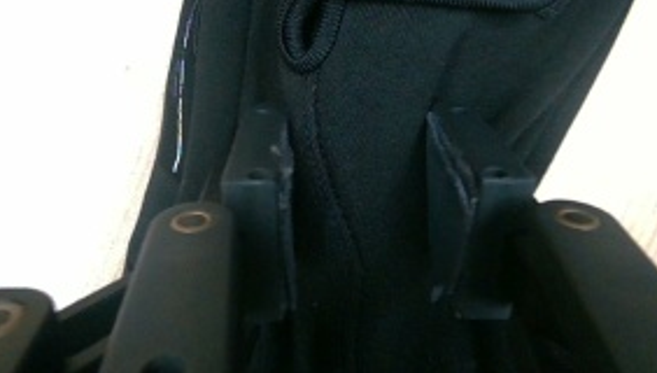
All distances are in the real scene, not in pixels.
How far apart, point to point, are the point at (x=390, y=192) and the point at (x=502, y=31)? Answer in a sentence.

It comes to 3.5 cm.

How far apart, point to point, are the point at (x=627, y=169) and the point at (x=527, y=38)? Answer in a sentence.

It comes to 4.8 cm.

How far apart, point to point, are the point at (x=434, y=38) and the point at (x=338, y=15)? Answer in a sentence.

It comes to 1.7 cm.

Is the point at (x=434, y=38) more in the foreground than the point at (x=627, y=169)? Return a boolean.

True

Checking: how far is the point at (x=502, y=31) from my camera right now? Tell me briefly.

8.7 cm from the camera.

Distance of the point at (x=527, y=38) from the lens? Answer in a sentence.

It's 8.9 cm away.

